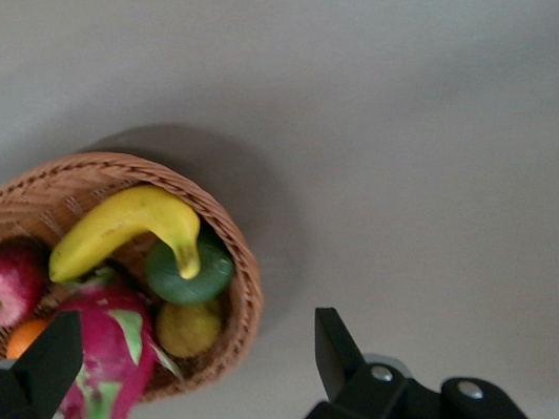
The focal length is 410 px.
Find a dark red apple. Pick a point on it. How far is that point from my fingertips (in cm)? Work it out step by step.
Where the fingertips would meet: pixel (198, 316), depth ~ 16.4 cm
Dark red apple: pixel (4, 283), depth ~ 35.4 cm
Ahead = object depth - fingertip depth = 35.4 - 16.4 = 19.0 cm
Right of the fingertips ~ -18.2 cm
Down from the fingertips ~ 4.1 cm
Total distance = sqrt(ahead**2 + right**2 + down**2) = sqrt(19.0**2 + (-18.2)**2 + 4.1**2) = 26.6 cm
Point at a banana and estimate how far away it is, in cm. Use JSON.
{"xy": [140, 209], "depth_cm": 32.2}
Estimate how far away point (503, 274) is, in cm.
35.4
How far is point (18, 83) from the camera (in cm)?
38.0
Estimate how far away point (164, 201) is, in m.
0.31
